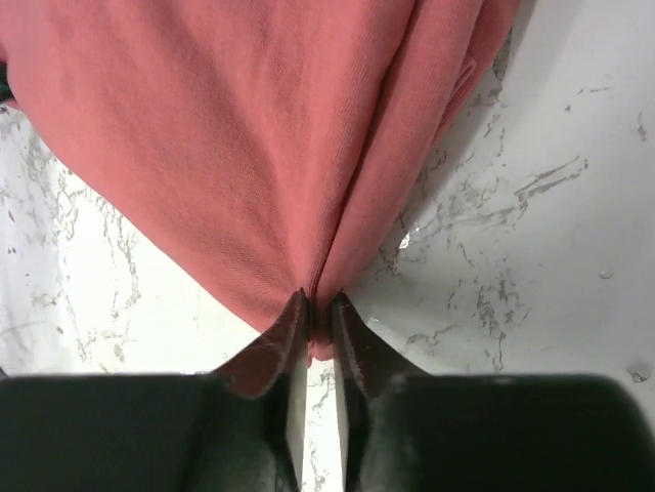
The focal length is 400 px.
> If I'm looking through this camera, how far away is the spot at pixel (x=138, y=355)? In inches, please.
Approximately 10in.
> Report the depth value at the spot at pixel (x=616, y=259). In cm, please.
Its depth is about 10cm.
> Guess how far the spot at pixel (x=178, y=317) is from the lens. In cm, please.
It's about 22cm away.
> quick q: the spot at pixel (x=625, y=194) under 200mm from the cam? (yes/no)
yes
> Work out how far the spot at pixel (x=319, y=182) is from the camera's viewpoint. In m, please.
Roughly 0.13m.
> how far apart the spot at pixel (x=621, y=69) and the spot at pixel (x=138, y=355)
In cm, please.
Best guess: 28cm.
